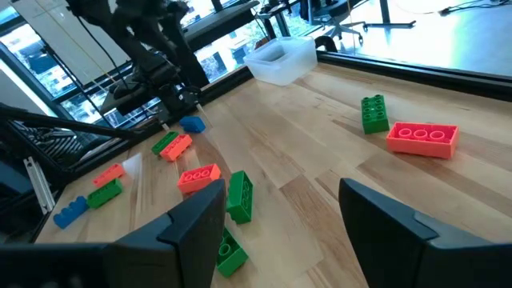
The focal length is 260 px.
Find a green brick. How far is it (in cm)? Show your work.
Position in the image: (374, 114)
Endpoints: (362, 116), (385, 112)
Size in pixels = sqrt((385 - 362)**2 + (116 - 112)**2) = 23 px
True size ~ 3.0 cm
Depth = focal length * true size / size in pixels = 260 * 3.0 / 23 = 33.9 cm
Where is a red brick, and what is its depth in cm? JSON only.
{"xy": [421, 137], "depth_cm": 28.5}
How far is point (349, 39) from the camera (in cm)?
331.9
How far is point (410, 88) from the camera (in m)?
0.40
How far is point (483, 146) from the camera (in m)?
0.27
